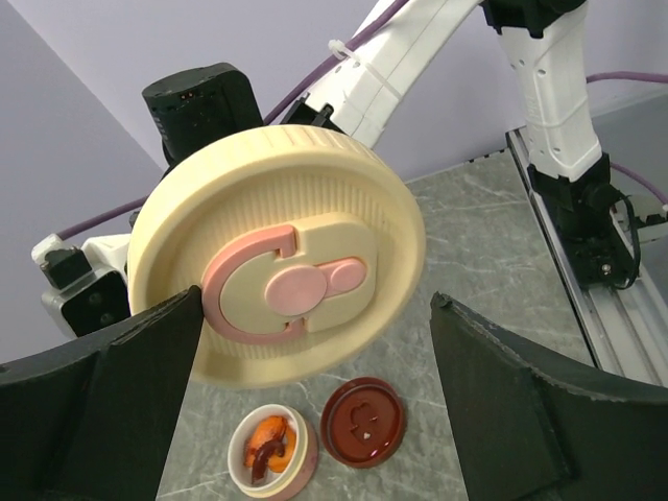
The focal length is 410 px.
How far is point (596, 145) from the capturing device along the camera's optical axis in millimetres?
455

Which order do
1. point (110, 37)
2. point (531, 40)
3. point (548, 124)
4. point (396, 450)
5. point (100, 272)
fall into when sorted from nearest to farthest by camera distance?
point (100, 272), point (531, 40), point (548, 124), point (396, 450), point (110, 37)

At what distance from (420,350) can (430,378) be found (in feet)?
0.150

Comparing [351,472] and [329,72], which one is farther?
[351,472]

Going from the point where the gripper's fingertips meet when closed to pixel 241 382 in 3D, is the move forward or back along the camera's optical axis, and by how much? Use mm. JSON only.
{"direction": "forward", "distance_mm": 25}

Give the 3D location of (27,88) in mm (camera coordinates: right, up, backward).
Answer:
(-510, 276, -676)

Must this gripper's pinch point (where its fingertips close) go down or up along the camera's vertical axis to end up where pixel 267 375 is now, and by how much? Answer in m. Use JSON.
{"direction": "down", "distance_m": 0.036}

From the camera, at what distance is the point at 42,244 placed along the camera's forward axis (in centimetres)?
25.5

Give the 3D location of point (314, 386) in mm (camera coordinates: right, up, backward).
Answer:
(-27, -204, -622)

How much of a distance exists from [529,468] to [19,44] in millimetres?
916

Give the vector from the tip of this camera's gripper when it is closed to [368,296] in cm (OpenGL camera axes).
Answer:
(2.1, 0.0, -2.0)

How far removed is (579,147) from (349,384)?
41.6cm

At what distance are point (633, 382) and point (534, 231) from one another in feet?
2.024

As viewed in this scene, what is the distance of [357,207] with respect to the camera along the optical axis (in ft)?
0.477

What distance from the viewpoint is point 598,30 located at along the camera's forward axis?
2.151 feet

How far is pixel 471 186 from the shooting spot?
0.753m

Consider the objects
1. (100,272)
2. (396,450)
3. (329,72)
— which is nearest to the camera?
(100,272)

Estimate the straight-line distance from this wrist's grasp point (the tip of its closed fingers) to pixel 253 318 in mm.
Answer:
25

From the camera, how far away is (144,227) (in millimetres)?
122

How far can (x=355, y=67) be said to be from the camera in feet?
1.033

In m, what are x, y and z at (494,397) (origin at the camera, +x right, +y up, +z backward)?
(0.036, -0.032, -0.091)

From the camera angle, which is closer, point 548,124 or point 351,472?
point 548,124

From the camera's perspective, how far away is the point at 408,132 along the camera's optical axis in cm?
81.3

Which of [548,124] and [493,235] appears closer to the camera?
[548,124]

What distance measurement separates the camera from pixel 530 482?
7.5 centimetres

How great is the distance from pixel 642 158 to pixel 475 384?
707 millimetres

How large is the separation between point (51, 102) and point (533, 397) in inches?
34.50
